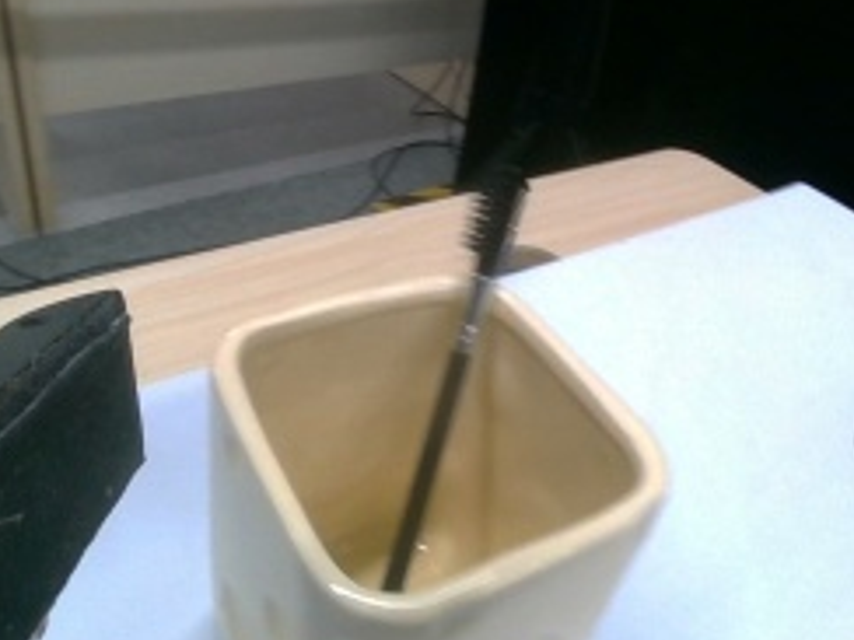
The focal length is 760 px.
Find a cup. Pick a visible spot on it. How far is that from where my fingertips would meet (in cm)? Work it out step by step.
Where the fingertips would meet: at (489, 316), depth: about 11.4 cm
Cup: at (551, 487), depth: about 19.7 cm
Ahead = object depth - fingertip depth = 19.7 - 11.4 = 8.3 cm
Right of the fingertips: about 2.3 cm
Down from the fingertips: about 5.0 cm
Total distance = sqrt(ahead^2 + right^2 + down^2) = sqrt(8.3^2 + 2.3^2 + 5.0^2) = 10.0 cm
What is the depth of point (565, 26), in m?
1.383
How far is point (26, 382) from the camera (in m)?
0.070
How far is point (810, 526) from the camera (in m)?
0.293
